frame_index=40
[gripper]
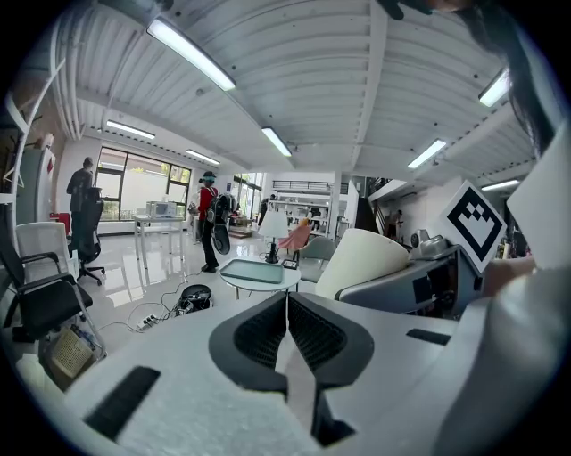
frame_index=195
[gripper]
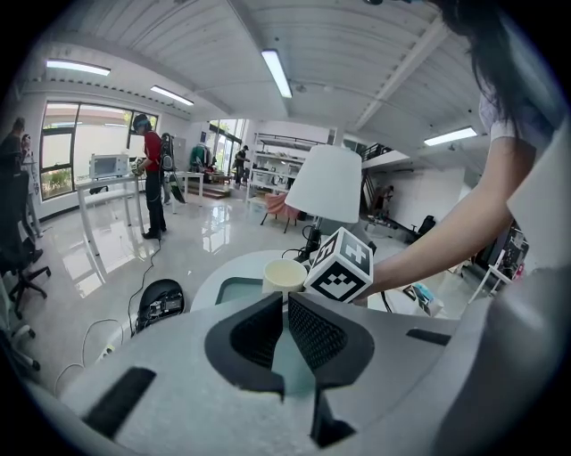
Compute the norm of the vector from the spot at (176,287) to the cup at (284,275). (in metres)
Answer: 1.0 m.
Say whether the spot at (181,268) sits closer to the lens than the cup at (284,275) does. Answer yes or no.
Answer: No.
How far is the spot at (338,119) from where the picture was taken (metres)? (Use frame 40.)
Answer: 2.0 m.
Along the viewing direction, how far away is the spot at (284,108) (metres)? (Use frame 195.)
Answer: 2.6 m.
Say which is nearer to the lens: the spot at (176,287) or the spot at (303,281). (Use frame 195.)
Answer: The spot at (303,281).
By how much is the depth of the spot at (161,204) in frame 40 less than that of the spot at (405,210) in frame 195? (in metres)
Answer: 2.5 m.
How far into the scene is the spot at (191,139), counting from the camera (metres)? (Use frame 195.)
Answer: 3.9 m.
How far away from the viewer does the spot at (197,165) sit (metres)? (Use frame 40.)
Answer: 4.4 m.
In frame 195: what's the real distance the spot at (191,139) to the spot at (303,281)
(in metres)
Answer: 6.0 m.
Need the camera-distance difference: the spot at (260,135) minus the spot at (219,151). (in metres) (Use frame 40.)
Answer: -0.7 m.
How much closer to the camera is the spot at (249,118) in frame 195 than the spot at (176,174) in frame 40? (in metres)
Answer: 0.7 m.
